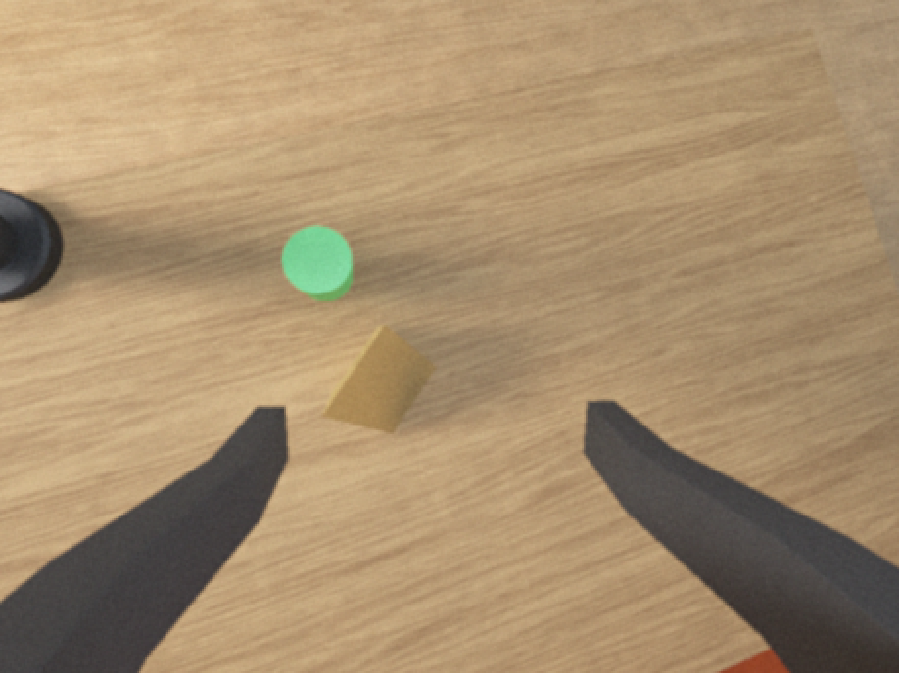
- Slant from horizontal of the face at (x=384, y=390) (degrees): 60
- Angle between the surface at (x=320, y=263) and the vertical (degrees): 90
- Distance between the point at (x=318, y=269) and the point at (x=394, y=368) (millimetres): 92
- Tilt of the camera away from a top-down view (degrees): 11
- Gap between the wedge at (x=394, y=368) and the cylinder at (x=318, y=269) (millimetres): 41
